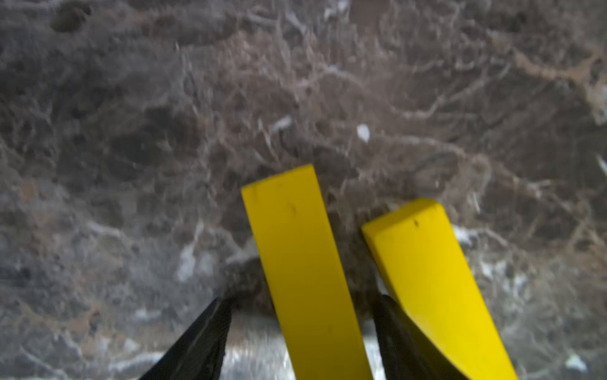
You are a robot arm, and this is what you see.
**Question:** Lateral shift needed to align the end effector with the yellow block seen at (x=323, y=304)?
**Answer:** right 9mm

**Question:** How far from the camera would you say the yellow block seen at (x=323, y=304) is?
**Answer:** 79mm

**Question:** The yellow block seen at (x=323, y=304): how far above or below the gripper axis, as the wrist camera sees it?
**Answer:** up 15mm

